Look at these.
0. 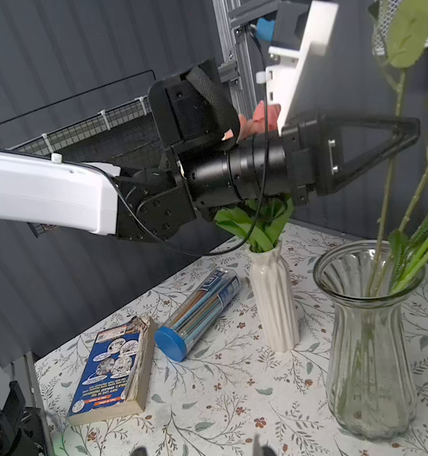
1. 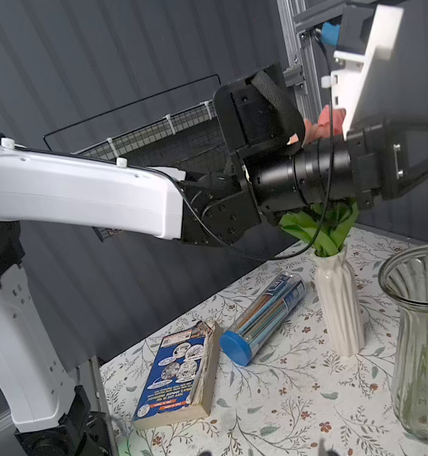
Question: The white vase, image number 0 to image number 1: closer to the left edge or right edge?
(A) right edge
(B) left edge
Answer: (A)

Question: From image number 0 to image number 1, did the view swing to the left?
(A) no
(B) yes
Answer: (B)

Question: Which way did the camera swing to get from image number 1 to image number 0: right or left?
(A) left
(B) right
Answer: (B)

